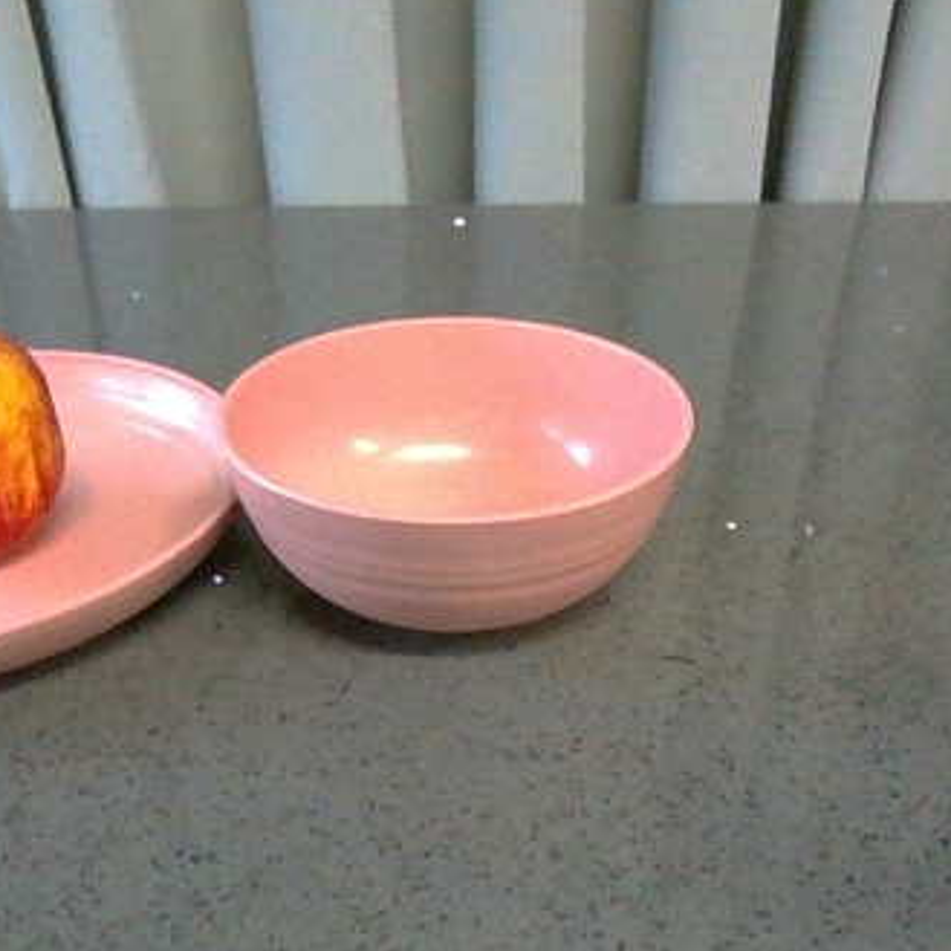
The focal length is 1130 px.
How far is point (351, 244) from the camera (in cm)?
65.3
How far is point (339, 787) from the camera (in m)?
0.276
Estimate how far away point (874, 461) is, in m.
0.421
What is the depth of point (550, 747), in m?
0.287
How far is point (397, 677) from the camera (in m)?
0.312
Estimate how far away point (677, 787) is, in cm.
27.6
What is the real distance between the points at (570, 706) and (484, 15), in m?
0.521
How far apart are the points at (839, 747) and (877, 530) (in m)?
0.118
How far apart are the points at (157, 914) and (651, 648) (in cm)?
15.5
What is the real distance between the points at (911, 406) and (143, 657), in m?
0.326
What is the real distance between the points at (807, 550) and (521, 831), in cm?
16.0
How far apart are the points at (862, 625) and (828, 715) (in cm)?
4.7
